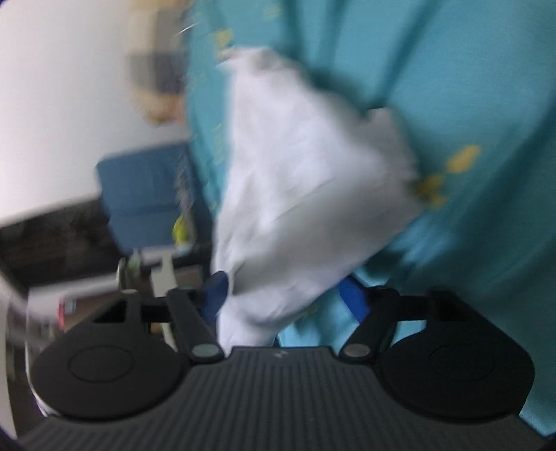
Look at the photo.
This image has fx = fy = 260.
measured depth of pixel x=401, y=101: 11.9 cm
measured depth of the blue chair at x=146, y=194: 135.8 cm
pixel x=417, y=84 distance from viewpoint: 10.6 cm
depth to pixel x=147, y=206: 140.0 cm
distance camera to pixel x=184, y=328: 6.6 cm
